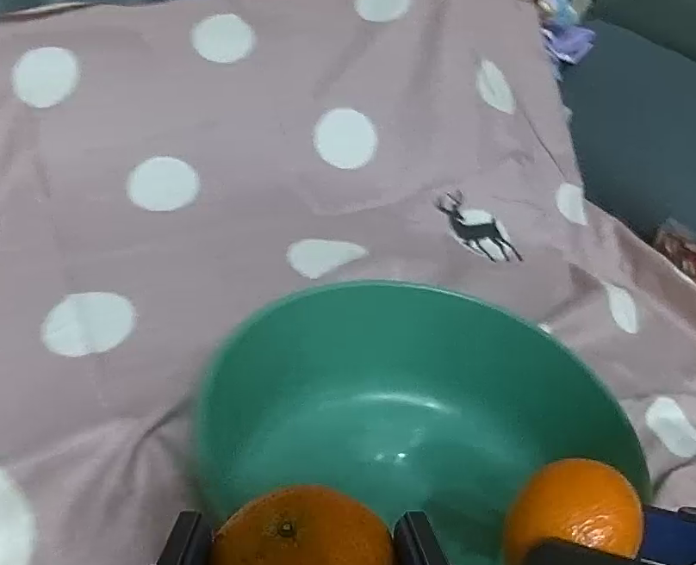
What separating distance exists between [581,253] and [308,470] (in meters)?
0.473

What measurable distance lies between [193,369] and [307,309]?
0.098 m

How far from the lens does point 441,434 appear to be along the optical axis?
302mm

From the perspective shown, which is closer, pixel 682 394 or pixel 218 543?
pixel 218 543

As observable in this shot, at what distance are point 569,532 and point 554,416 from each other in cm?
15.6

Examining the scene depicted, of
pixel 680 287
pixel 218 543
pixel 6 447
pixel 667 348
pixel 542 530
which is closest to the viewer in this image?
pixel 218 543

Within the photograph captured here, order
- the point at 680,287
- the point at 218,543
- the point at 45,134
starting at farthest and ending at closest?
the point at 680,287
the point at 45,134
the point at 218,543

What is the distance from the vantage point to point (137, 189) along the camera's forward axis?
1.574ft

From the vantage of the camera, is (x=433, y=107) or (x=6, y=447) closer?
(x=6, y=447)

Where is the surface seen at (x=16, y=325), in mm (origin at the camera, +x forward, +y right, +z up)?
(324, -233, -21)

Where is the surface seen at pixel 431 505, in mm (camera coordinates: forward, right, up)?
(262, 46, -116)

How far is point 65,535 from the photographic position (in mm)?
204

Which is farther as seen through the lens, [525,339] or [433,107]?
[433,107]

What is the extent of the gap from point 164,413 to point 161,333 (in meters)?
0.109

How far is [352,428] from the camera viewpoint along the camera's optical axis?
0.958 feet

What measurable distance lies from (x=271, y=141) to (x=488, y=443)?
38.6cm

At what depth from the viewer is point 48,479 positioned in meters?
0.213

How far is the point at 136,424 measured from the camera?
0.239 metres

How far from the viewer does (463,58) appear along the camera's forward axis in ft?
1.888

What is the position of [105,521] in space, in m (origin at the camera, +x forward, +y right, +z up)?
(0.208, -0.112, -0.107)

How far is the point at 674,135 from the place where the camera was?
2.078 ft

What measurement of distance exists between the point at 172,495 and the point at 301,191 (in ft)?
1.236

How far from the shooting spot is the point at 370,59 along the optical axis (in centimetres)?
57.8
